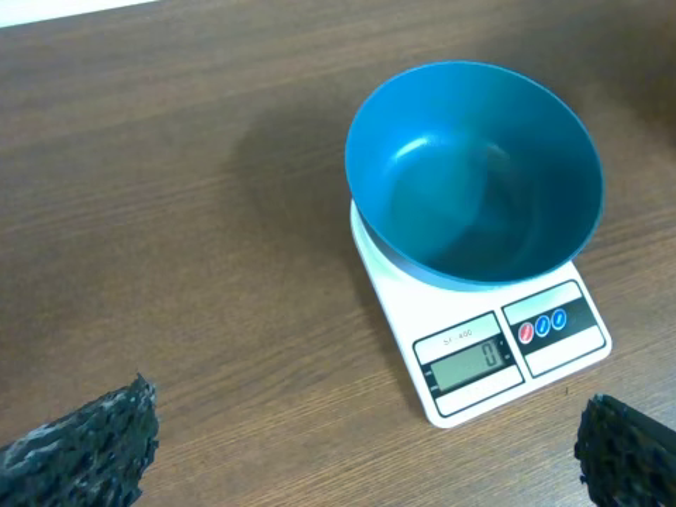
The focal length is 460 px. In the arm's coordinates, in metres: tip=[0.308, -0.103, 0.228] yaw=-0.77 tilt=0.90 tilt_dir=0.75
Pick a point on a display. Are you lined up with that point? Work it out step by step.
Display: at (476, 361)
Going straight down, the gripper lands at: (350, 454)
Gap right in the image: about 0.087 m
Gap up in the image: about 0.062 m
Image right, in the arm's axes = (cos(yaw), sin(yaw)) = (cos(-0.77), sin(-0.77)) = (0.718, -0.696)
Image up, in the arm's axes = (-sin(yaw), cos(yaw)) = (0.696, 0.718)
Move = gap right * image right + gap up * image up = 0.087 * (0.718, -0.696) + 0.062 * (0.696, 0.718) = (0.106, -0.016) m
Goal = tip + move = (0.308, -0.103) + (0.106, -0.016) = (0.414, -0.119) m
Length of the move = sqrt(0.106^2 + (-0.016)^2) = 0.107 m
Lined up (within 0.02 m)? 0.107 >= 0.02, so no
